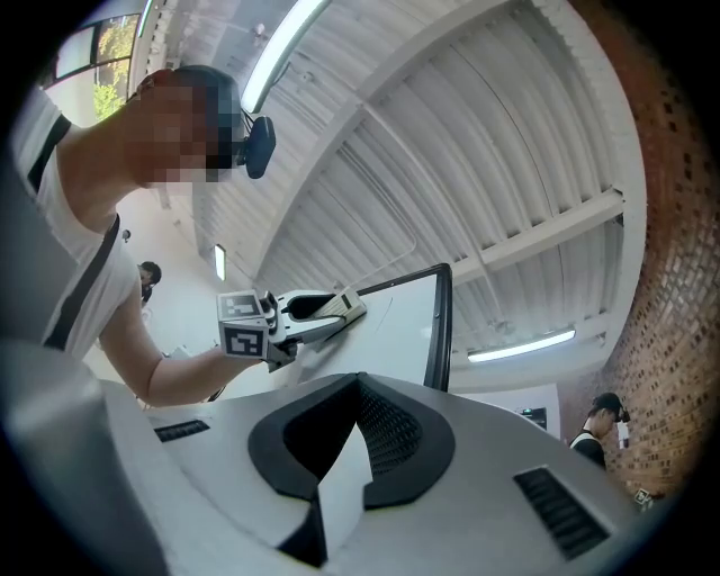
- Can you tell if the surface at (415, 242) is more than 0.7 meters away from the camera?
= Yes
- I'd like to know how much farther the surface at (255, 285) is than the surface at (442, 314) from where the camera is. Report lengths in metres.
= 3.53
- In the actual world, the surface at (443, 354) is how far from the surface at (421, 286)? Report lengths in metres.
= 0.13
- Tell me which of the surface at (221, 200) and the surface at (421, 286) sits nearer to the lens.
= surface at (421, 286)
